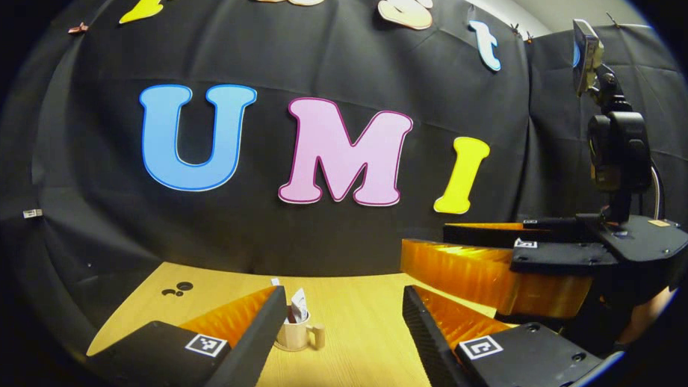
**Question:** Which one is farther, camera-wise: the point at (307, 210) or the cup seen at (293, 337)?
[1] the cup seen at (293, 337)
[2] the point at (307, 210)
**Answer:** 2

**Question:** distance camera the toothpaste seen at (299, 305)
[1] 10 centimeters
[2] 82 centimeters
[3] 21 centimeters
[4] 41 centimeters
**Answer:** 4

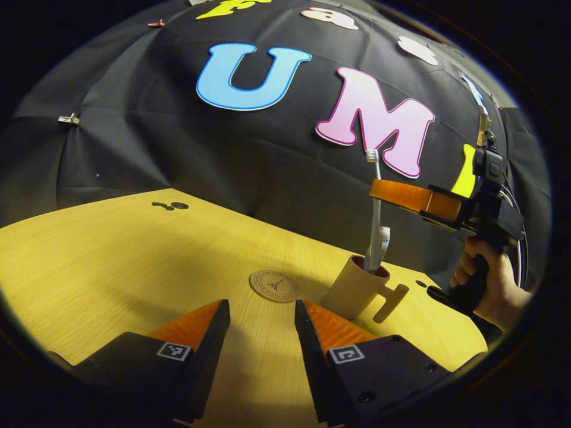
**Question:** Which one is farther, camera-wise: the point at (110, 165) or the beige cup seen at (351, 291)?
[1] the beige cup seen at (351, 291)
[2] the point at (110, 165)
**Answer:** 2

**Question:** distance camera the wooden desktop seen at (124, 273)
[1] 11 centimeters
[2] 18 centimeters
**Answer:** 2

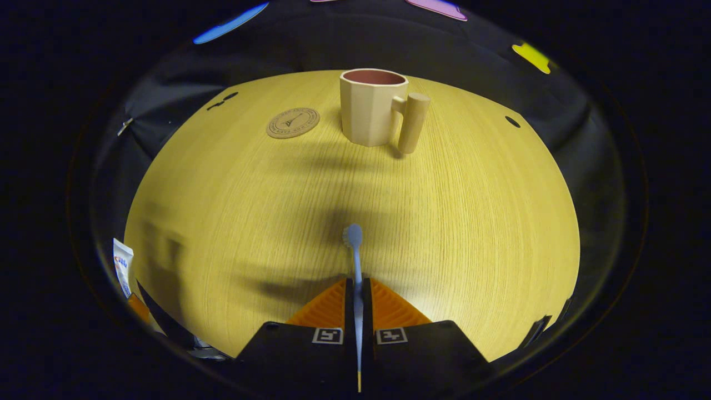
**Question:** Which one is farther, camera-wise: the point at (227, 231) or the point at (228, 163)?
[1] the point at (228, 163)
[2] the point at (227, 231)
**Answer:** 1

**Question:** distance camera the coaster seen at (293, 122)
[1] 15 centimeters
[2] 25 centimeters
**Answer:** 2

